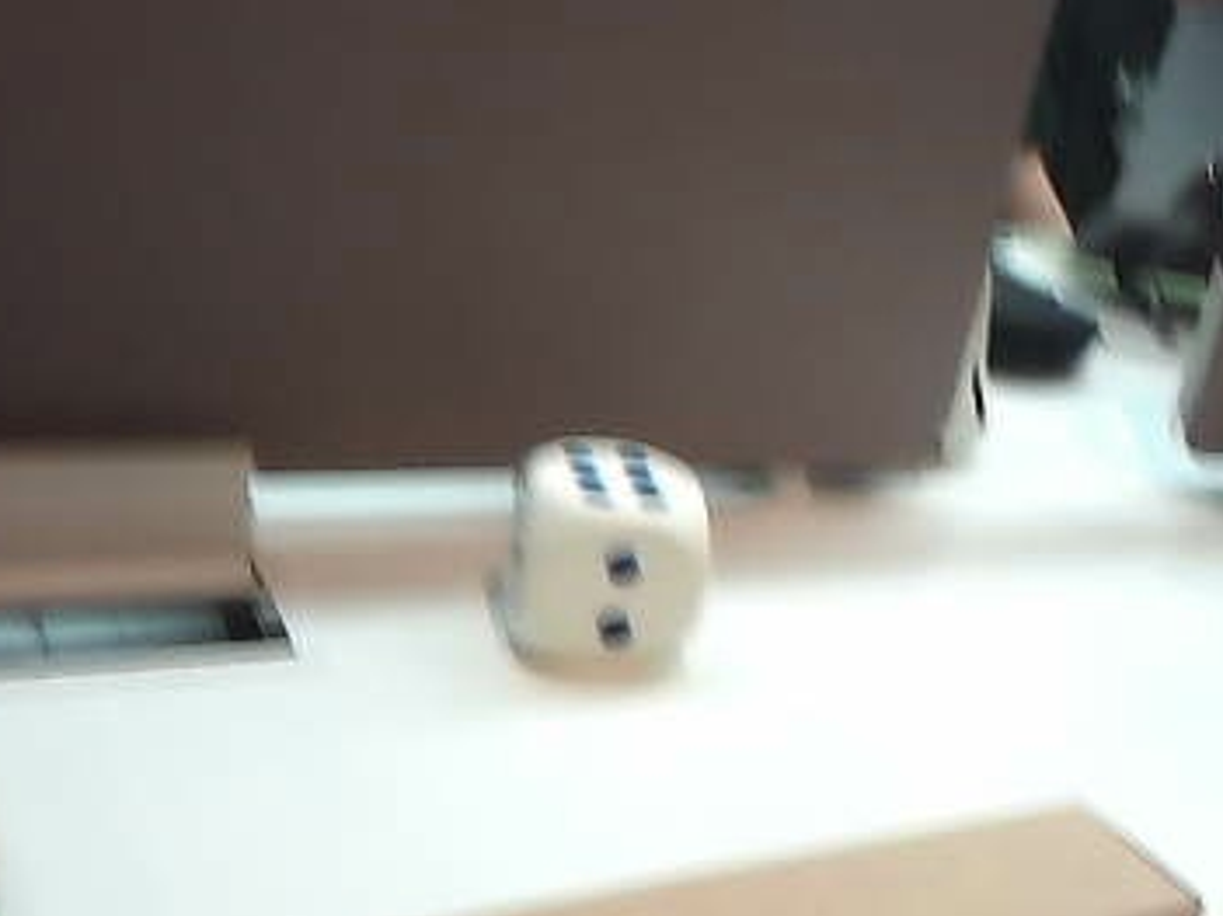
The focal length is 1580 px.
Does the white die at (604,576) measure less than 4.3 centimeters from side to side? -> No
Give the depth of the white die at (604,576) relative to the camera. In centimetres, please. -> Approximately 69.3 centimeters
